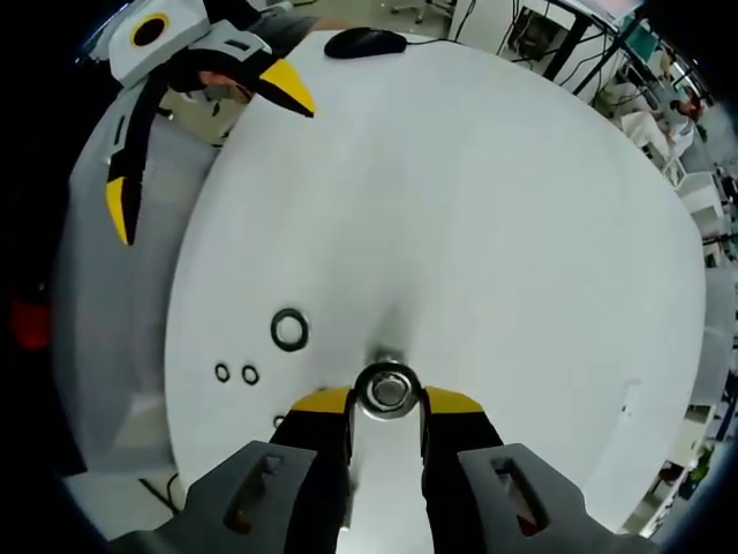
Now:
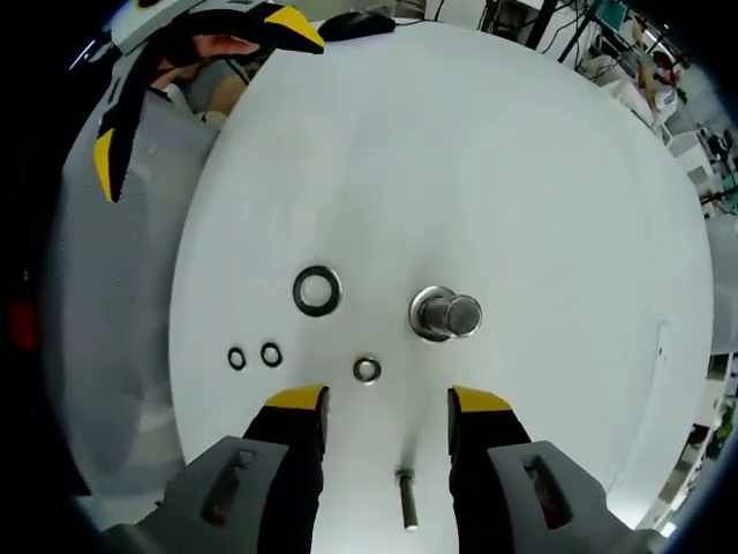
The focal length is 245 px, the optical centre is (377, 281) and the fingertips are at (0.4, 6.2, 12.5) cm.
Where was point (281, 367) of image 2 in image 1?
[258, 386]
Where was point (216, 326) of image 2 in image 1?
[206, 342]
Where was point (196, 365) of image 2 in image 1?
[188, 370]
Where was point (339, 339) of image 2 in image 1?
[306, 372]
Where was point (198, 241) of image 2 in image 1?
[195, 260]
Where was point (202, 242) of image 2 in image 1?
[197, 262]
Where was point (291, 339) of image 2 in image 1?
[266, 365]
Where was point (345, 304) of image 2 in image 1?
[312, 344]
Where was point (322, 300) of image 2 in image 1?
[294, 339]
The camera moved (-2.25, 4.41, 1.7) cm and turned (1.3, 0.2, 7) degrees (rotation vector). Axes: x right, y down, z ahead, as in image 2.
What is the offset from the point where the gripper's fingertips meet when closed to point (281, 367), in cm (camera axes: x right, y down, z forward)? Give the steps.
Match in image 1: (258, 386)
Lens distortion: too large to triangulate
Depth ≈ 16.0 cm
Right of the camera ≈ -6.9 cm
Down from the camera ≈ 6.2 cm
Offset = (right, down, depth) - fingertips = (-6.9, 6.2, 16.0) - (0.4, 6.2, 12.5) = (-7.3, 0.0, 3.5) cm
Between the fingers? no
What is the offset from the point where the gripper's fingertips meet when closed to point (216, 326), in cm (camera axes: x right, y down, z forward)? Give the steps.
Match in image 1: (206, 342)
Lens distortion: too large to triangulate
Depth ≈ 16.6 cm
Right of the camera ≈ -13.1 cm
Down from the camera ≈ 3.6 cm
Offset = (right, down, depth) - fingertips = (-13.1, 3.6, 16.6) - (0.4, 6.2, 12.5) = (-13.5, -2.6, 4.1) cm
Between the fingers? no
